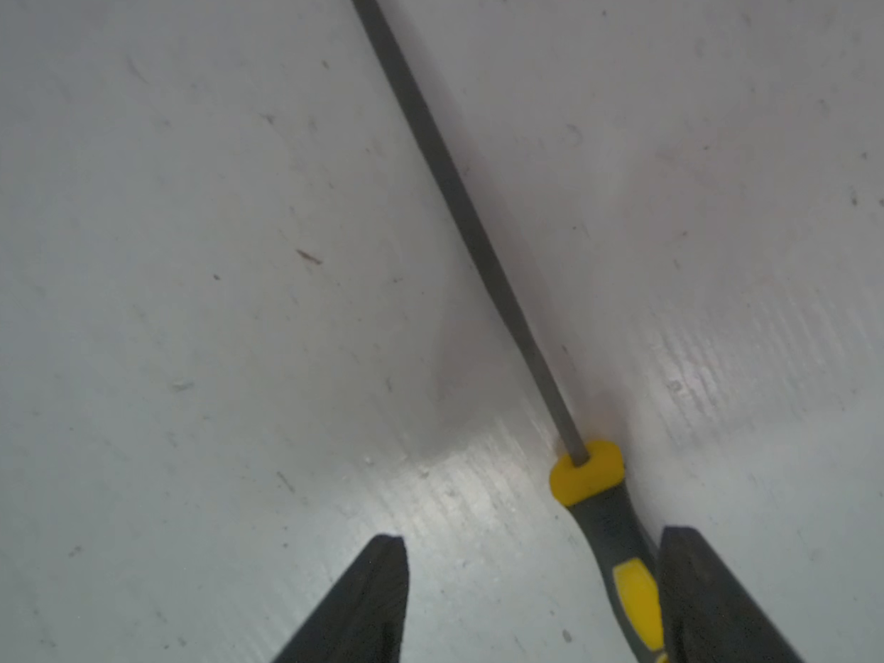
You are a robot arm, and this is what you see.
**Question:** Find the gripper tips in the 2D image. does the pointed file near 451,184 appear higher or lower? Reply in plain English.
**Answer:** In the 2D image, the pointed file near 451,184 appears higher than the gripper tips.

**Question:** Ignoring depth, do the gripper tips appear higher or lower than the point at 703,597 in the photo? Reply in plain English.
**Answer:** The gripper tips are higher in the photo.

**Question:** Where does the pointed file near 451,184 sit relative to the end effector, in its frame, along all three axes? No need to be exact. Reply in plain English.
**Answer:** The arm brings its fingertips to the pointed file near 451,184 by translating the gripper 0 inches left, 2 inches up and 1 inch forward.

